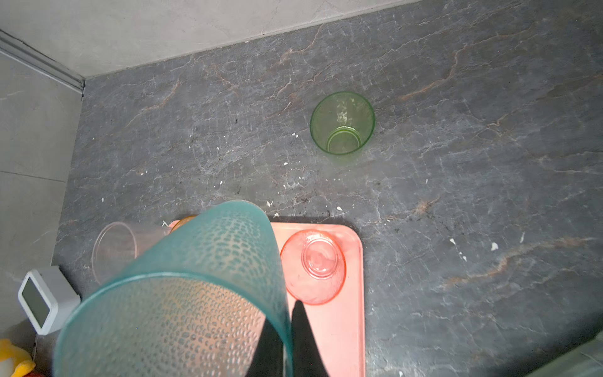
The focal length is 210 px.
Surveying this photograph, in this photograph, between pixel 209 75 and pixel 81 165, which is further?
pixel 81 165

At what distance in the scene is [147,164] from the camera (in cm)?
48.9

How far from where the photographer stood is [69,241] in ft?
1.736

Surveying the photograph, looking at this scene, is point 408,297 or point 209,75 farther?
point 209,75

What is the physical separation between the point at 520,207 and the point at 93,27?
2.797ft

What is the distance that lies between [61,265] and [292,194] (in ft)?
2.017

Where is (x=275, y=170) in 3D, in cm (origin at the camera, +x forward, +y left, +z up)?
(39.3, 2.3, 3.3)

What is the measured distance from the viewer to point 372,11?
387mm

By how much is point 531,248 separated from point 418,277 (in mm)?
139

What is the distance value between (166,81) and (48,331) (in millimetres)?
572

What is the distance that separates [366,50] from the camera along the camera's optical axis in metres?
0.378

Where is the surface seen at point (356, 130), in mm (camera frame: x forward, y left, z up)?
(352, -114, 91)

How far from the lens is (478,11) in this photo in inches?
13.20

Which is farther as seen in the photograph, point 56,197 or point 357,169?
point 56,197

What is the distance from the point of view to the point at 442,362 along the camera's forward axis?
28.1 cm

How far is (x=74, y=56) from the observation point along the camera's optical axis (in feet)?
1.840

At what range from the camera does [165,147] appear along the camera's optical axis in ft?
1.575

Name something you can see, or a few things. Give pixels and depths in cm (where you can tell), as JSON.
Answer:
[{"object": "small white clock", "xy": [42, 300], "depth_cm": 45.6}, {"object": "teal glass", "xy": [182, 294]}, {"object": "green glass", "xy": [341, 124]}]
